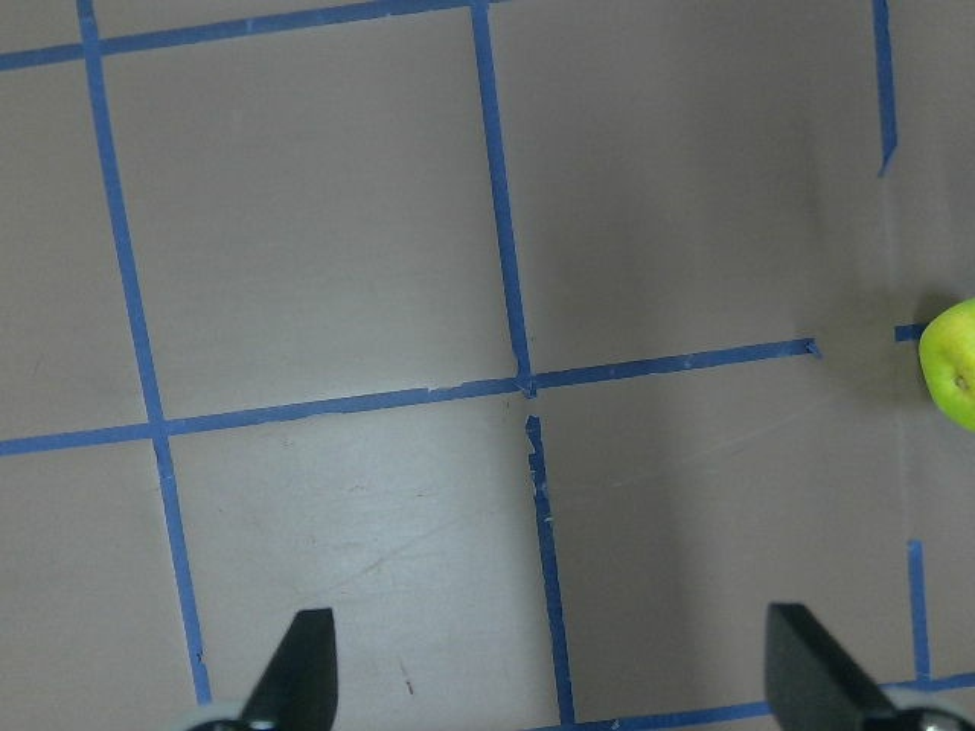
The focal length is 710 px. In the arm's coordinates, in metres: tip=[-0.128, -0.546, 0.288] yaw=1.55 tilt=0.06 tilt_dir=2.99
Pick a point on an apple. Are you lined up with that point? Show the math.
Apple: at (946, 349)
Spot straight below the gripper: (511, 431)
Error right in the image ~ 0.255 m
Error up in the image ~ 0.049 m
Image right, in the arm's axes = (cos(yaw), sin(yaw)) = (cos(1.55), sin(1.55)) = (0.021, 1.000)
Image up, in the arm's axes = (-sin(yaw), cos(yaw)) = (-1.000, 0.021)
Move = error right * image right + error up * image up = 0.255 * (0.021, 1.000) + 0.049 * (-1.000, 0.021) = (-0.044, 0.256) m
Goal = tip + move = (-0.128, -0.546) + (-0.044, 0.256) = (-0.172, -0.290) m
Length of the move = sqrt((-0.044)**2 + 0.256**2) = 0.260 m
Lined up (within 0.02 m)? 0.260 >= 0.02, so no
